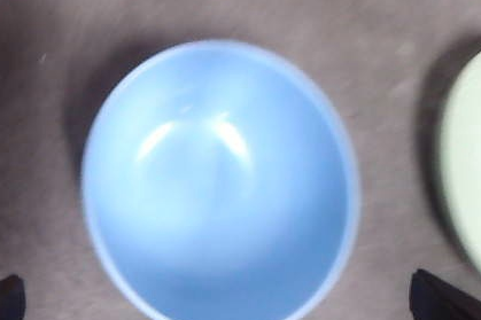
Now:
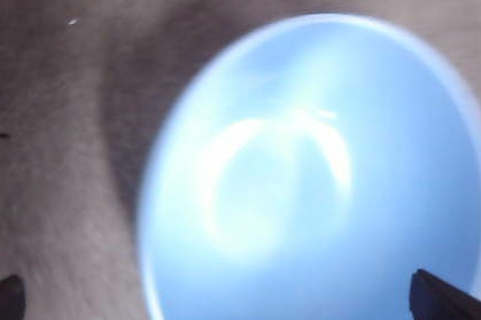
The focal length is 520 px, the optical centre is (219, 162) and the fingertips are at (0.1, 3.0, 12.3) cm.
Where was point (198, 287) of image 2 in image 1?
[137, 247]
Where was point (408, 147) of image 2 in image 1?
[292, 146]
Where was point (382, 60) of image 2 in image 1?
[265, 81]
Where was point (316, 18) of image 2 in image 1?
[207, 44]
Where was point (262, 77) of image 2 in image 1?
[176, 92]
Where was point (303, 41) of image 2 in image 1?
[202, 64]
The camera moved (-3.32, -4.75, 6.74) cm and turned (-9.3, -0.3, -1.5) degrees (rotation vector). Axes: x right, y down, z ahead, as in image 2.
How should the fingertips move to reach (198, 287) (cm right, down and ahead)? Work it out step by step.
Match in image 1: (137, 247)
Lens distortion: small
Corrected for the turn = (137, 247) rotated by (9.3, 0.3, 1.5) degrees = (140, 160)
Shift in y = 160 − 287 = -127 px
Pixels from centre = 160 − 162 = -2 px
Depth = (focal length × move down − pixels from centre × move ahead) / shift = (520 × (-4.75) − (-2) × 6.74) / (-127) = (-2470 − (-13.48)) / (-127) = -2456.52 / (-127) = 19.3 cm
Right of the camera = (x − centre x) × depth / focal length = (198 − 219) × 19.3 / 520 = -0.8 cm
Down from the camera = (y − centre y) × depth / focal length = (287 − 162) × 19.3 / 520 = 4.6 cm
From the fingertips = (right, down, depth) − fingertips = (-0.8, 4.6, 19.3) − (0.1, 3.0, 12.3) = (-0.9, 1.6, 7.0) cm
Would closing now pinch that exact spot? no
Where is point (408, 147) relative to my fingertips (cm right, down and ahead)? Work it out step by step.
Match in image 1: (292, 146)
Lens distortion: small
Corrected for the turn = (292, 146) rotated by (9.3, 0.3, 1.5) degrees = (298, 62)
Shift in x = 298 − 408 = -110 px
Pixels from centre = 298 − 219 = 79 px
Depth = (focal length × move right − pixels from centre × move ahead) / shift = (520 × (-3.32) − 79 × 6.74) / (-110) = (-1726.4 − 532.46) / (-110) = -2258.86 / (-110) = 20.5 cm
Right of the camera = (x − centre x) × depth / focal length = (408 − 219) × 20.5 / 520 = 7.5 cm
Down from the camera = (y − centre y) × depth / focal length = (147 − 162) × 20.5 / 520 = -0.6 cm
From the fingertips = (right, down, depth) − fingertips = (7.5, -0.6, 20.5) − (0.1, 3.0, 12.3) = (7.4, -3.6, 8.2) cm
Would closing now pinch that exact spot? no
